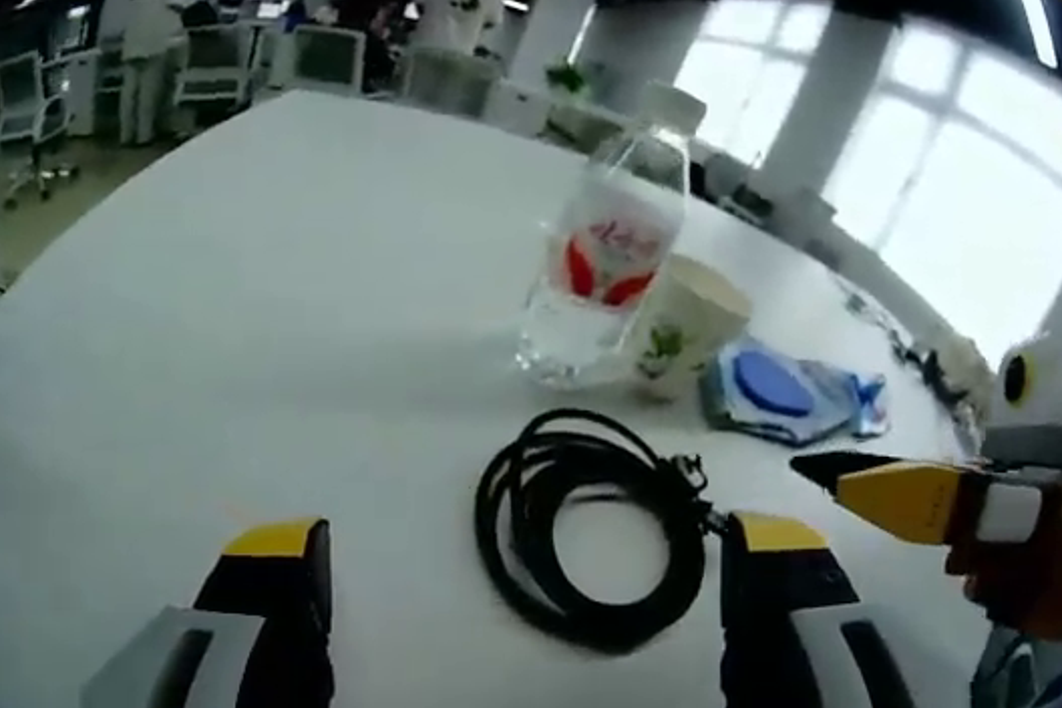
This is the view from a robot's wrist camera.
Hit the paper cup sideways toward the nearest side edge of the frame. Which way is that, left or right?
Right
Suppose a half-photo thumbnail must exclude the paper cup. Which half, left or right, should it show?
Left
